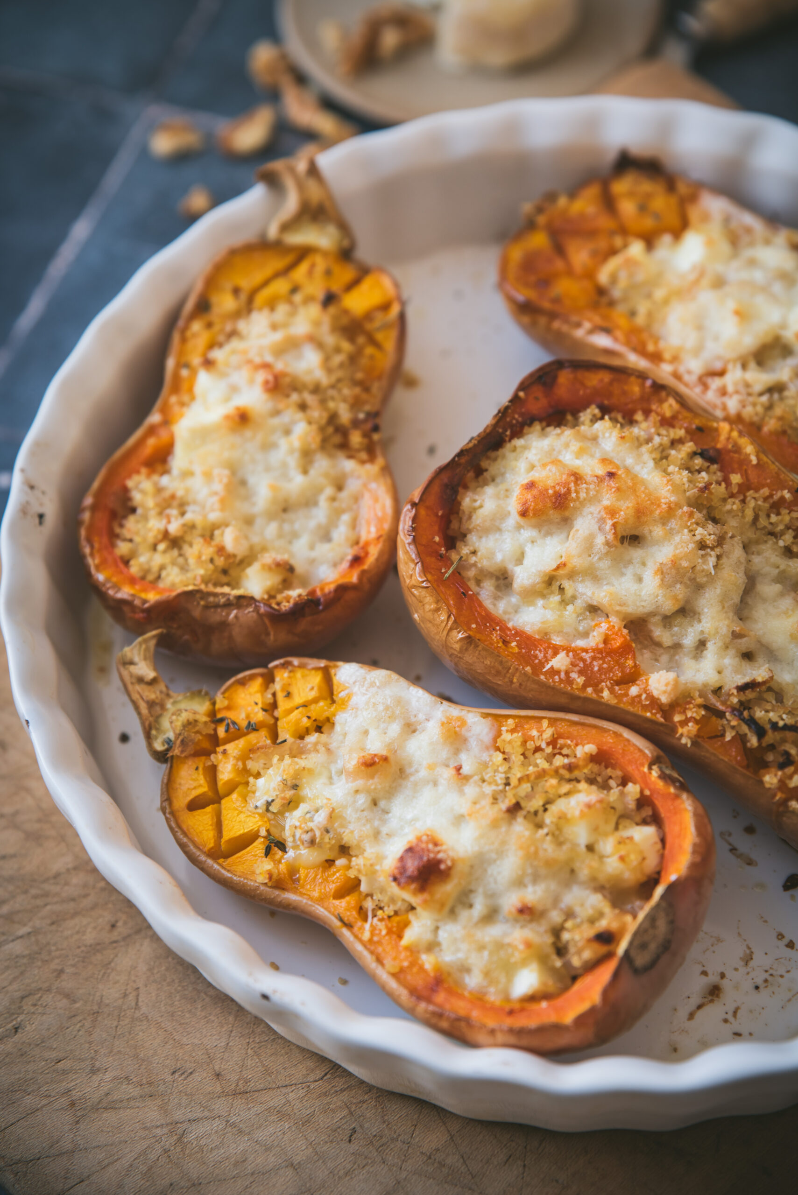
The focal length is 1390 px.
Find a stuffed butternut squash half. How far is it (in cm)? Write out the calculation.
Position in the image: (443, 843)
Edge pixels: (123, 680), (687, 943)
Size in pixels = sqrt((687 - 123)^2 + (943 - 680)^2) = 622 px
True size ≈ 18.5 cm
Depth = focal length * true size / size in pixels = 1390 * 18.5 / 622 = 41.3 cm
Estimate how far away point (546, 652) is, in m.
0.44
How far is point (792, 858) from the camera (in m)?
0.45
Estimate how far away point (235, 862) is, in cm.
42.6
